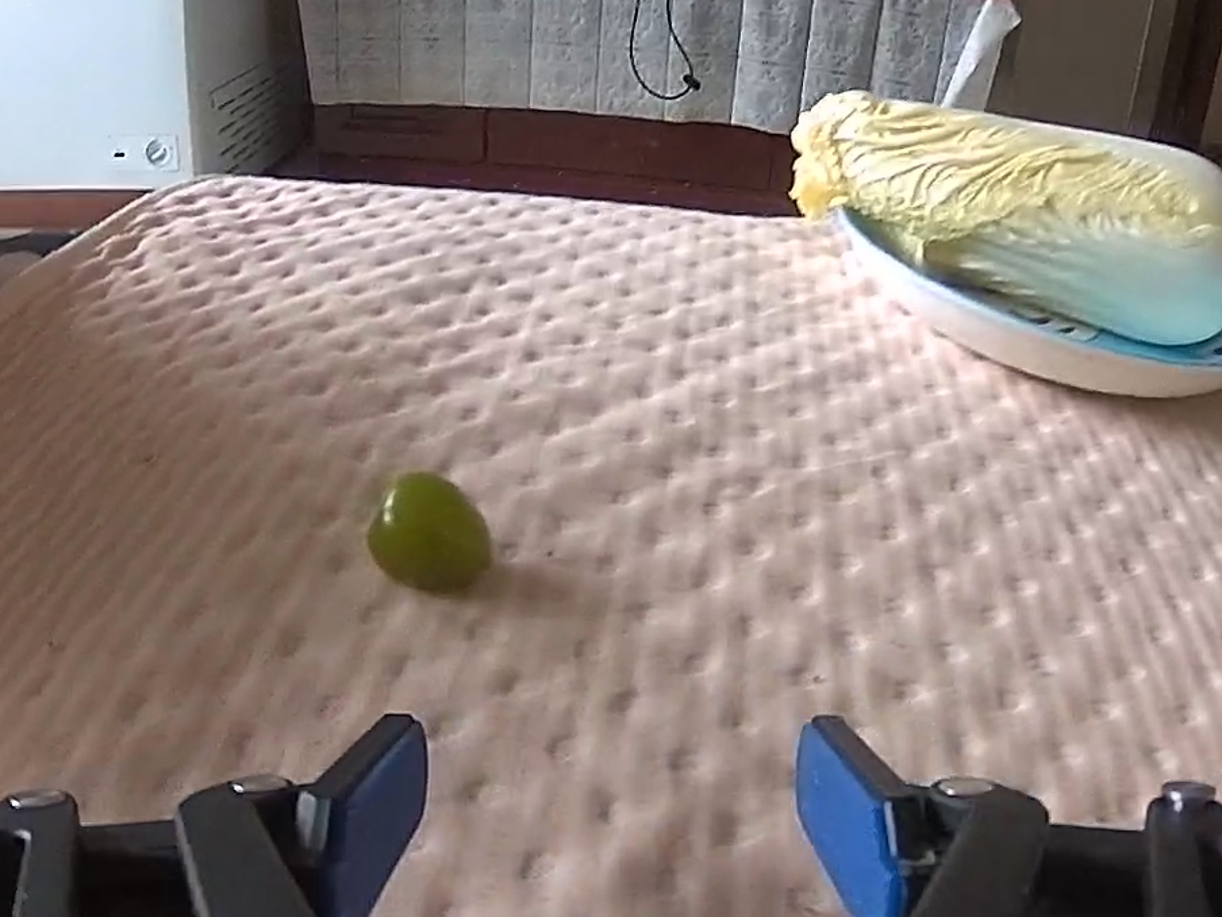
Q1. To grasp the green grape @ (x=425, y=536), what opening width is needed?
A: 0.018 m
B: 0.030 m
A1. B

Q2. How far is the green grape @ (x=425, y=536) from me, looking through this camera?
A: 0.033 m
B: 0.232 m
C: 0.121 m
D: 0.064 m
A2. B

